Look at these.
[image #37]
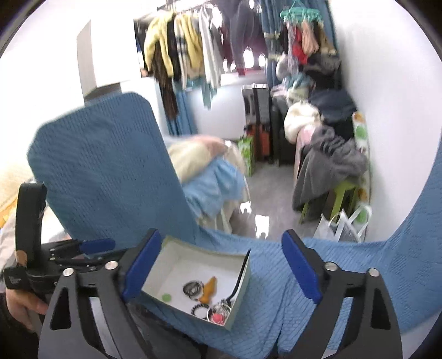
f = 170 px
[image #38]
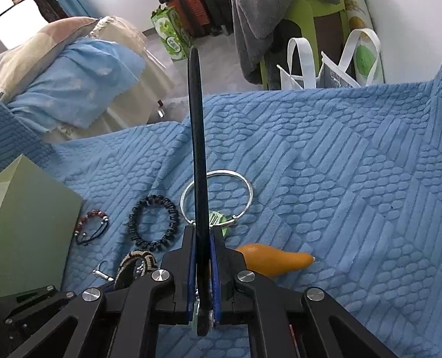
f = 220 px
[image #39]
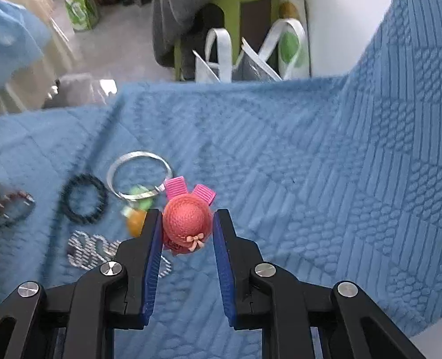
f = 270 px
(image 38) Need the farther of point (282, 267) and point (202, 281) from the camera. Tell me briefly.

My answer is point (282, 267).

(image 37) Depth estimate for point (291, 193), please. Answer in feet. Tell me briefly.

About 4.3 ft from the camera.

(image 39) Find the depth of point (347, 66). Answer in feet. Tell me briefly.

It's roughly 1.8 ft from the lens.

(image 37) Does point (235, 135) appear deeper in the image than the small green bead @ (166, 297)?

Yep.

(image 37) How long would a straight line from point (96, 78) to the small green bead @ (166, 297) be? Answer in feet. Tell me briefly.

approx 7.0 ft

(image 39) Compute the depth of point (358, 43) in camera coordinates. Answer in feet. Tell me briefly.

Roughly 1.6 ft from the viewpoint.

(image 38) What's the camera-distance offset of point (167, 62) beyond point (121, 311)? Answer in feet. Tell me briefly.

4.1 ft, approximately.

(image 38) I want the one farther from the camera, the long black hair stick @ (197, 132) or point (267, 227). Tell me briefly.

Looks like point (267, 227).

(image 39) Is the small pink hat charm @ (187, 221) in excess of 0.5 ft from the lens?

Nope.

